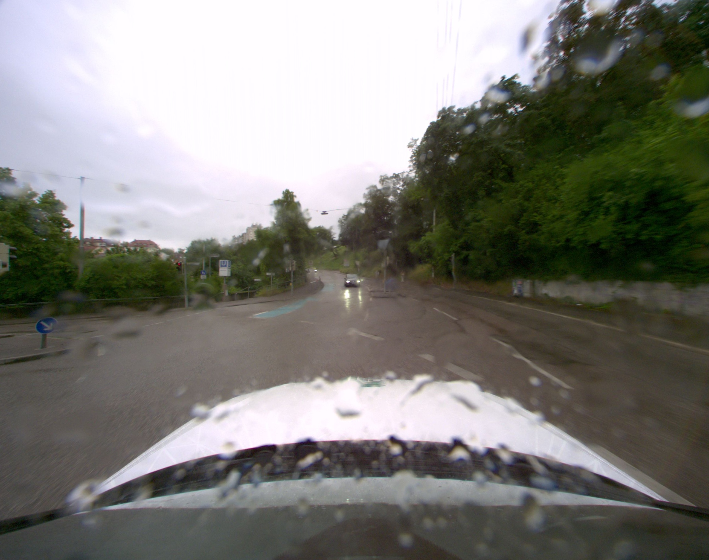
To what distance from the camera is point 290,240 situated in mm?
30328

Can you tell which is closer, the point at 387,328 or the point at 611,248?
the point at 387,328

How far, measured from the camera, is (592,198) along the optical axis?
32.7 ft

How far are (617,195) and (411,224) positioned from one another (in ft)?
122

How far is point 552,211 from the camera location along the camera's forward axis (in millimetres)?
10838

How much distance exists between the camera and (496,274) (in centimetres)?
2121

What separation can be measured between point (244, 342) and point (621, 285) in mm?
13354

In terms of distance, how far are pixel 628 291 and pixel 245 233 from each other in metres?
83.8

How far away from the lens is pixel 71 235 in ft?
61.0

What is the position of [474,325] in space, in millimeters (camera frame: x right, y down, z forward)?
(3469, 1413, 8005)

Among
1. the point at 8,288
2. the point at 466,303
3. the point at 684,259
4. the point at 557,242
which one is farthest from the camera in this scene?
the point at 8,288

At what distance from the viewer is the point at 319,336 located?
7136mm

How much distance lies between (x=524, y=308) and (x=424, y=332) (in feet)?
23.8

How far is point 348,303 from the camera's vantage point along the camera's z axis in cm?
1524

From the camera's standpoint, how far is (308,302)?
56.2 feet

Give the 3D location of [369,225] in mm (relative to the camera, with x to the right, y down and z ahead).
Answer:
(1746, -9365, 47296)

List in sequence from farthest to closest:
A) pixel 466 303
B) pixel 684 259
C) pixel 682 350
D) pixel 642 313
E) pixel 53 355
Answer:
pixel 466 303 > pixel 642 313 > pixel 684 259 > pixel 53 355 > pixel 682 350

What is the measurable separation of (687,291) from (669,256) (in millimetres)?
1144

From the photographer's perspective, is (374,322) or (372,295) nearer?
(374,322)

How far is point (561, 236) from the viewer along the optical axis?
10.9 meters

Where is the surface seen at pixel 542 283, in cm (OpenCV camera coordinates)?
(1048, 29, 1521)

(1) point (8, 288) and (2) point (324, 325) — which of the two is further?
(1) point (8, 288)

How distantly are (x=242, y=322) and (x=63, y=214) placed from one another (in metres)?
23.2
